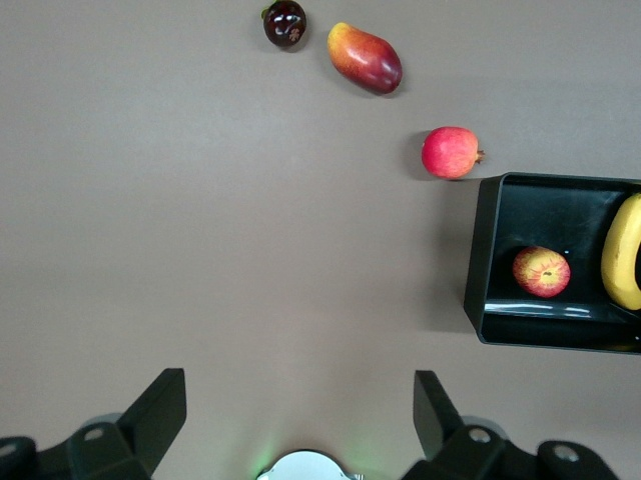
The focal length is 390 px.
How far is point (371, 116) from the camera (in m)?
0.60
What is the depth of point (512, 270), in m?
0.63
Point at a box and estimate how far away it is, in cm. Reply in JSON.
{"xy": [482, 260], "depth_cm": 55.8}
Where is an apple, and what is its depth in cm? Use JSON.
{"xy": [543, 271], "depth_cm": 55.5}
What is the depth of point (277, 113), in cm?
60.2
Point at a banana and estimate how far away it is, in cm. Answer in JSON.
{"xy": [622, 250], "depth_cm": 56.5}
